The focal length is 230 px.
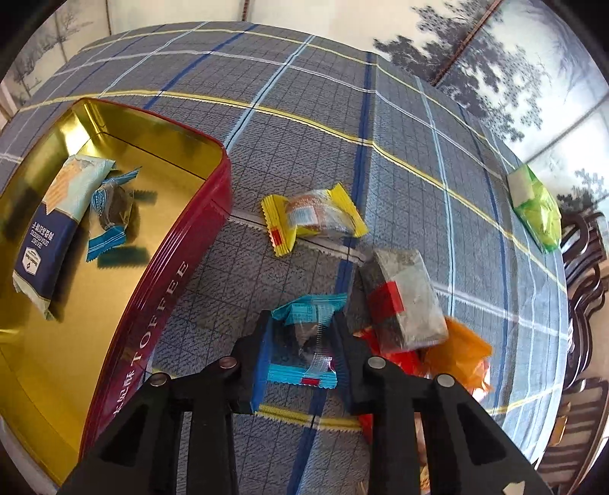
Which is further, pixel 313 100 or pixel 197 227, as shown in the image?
pixel 313 100

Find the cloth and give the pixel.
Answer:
(304, 113)

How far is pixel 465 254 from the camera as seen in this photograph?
0.186 metres

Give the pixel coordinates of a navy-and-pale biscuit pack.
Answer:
[58, 221]

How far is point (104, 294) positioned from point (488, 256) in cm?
34.3

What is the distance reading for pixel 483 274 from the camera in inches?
7.33

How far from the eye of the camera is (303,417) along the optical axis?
4.60 inches

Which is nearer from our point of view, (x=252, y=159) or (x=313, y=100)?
(x=252, y=159)

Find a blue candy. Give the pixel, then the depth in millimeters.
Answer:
(304, 336), 111 millimeters

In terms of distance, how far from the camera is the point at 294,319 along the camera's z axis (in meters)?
0.114

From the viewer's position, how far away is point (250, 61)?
20.4cm

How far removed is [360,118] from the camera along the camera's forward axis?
0.204m

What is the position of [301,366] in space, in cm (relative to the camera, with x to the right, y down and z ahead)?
(-0.1, 5.5, 11.1)

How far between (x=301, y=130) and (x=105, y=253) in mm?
180

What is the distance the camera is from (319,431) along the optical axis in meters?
0.116

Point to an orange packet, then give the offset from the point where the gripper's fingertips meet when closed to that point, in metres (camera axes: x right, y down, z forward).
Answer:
[460, 355], offset (0.093, 0.021, -0.025)

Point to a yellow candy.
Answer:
[311,219]

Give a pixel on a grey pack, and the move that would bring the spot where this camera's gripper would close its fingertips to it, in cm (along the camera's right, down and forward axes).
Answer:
(403, 297), offset (5.5, -1.4, -1.2)

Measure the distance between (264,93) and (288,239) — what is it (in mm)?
163

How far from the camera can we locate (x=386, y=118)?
0.700 feet

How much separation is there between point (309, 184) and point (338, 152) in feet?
0.154

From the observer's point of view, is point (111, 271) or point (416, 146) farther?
point (416, 146)

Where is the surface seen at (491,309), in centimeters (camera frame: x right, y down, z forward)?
(19.1, 5.2, 17.7)
